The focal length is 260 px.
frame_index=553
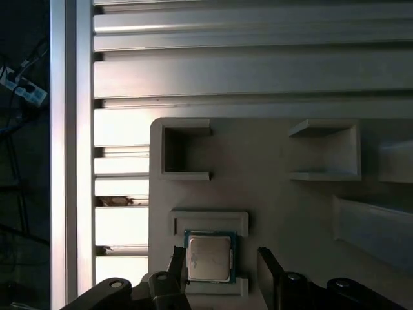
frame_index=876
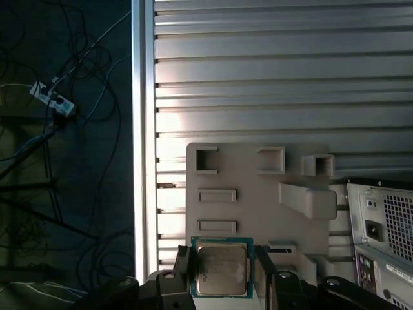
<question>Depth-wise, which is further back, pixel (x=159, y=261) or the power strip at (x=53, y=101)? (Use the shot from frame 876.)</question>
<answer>the power strip at (x=53, y=101)</answer>
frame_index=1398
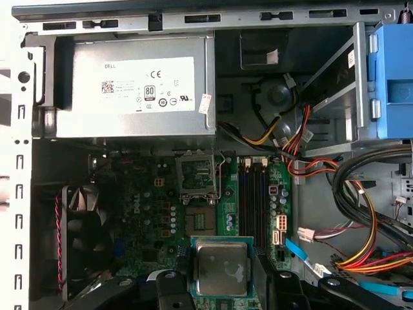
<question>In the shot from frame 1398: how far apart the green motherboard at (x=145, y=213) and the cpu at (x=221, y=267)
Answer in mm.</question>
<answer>208 mm</answer>
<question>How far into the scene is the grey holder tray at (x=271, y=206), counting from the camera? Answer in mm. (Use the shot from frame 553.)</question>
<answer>194 mm</answer>
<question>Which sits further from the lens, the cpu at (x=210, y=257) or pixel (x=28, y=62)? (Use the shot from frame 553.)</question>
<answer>pixel (x=28, y=62)</answer>
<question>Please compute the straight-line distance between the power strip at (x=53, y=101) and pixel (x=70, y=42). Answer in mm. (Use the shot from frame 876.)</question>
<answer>314 mm</answer>
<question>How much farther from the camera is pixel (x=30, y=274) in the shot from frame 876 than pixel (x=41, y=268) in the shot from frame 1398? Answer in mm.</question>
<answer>1024 mm</answer>
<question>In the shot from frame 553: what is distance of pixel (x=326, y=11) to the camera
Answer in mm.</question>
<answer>205 mm</answer>
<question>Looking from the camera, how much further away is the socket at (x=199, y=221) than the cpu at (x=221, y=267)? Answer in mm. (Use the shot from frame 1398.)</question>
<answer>181 mm</answer>
